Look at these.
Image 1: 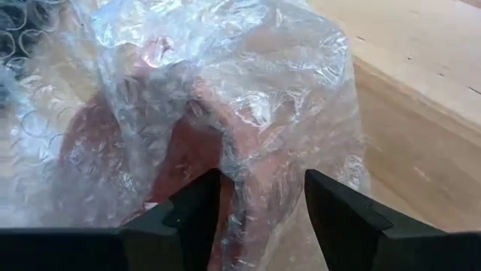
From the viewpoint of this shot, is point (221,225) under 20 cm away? Yes
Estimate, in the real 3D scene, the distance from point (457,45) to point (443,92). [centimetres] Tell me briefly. The Euclidean distance from point (457,45) to point (443,92) measures 2.2 cm.
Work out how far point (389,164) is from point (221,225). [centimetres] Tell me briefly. Point (389,164) and point (221,225) sit about 8.5 cm from each other.
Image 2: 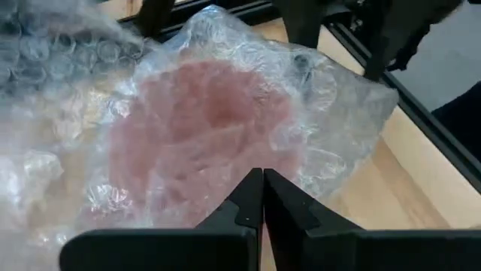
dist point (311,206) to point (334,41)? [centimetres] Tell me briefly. The Euclidean distance from point (311,206) to point (334,41) measures 28.3 cm.
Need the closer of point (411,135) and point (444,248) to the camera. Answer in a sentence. Measured from the camera, the closer of point (411,135) and point (444,248) is point (444,248).
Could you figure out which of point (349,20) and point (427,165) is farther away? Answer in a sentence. Comparing how far point (349,20) and point (427,165) are from the camera, the farther is point (349,20).
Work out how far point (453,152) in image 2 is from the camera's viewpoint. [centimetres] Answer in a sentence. The range from the camera to point (453,152) in image 2 is 20.1 cm.
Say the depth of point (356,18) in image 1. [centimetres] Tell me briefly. Point (356,18) in image 1 is at a depth of 12.6 cm.
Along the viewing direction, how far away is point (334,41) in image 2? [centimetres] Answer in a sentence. The camera is separated from point (334,41) in image 2 by 29.8 cm.
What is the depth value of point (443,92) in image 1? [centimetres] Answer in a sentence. The picture puts point (443,92) in image 1 at a depth of 11.1 cm.
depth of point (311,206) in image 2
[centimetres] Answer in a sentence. The distance from the camera to point (311,206) in image 2 is 7.0 cm.
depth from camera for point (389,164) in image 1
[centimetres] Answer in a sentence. The camera is separated from point (389,164) in image 1 by 11.7 cm.
